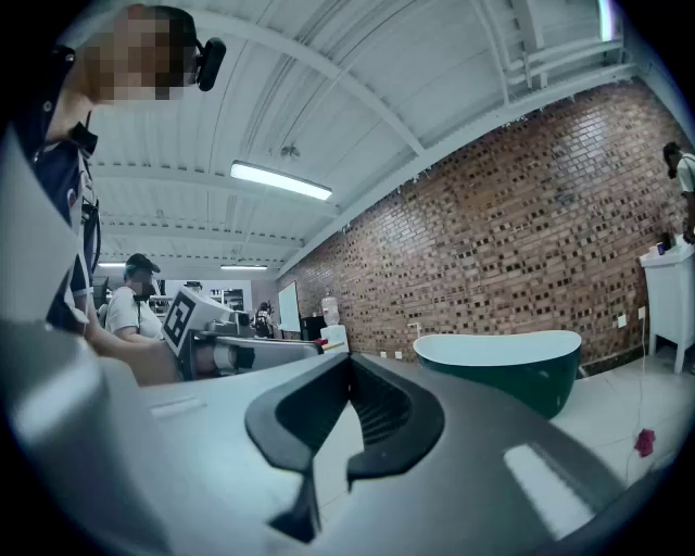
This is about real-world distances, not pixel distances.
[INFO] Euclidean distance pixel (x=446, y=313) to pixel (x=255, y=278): 492 centimetres
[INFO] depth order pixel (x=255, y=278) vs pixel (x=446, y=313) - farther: Pixel (x=255, y=278)
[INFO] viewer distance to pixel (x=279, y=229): 333 centimetres
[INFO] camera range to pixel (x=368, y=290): 231 centimetres
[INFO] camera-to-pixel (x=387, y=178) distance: 207 centimetres
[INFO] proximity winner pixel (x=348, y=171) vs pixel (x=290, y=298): Pixel (x=348, y=171)
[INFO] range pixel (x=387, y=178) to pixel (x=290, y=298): 254 centimetres
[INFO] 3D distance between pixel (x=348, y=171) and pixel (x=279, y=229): 201 centimetres
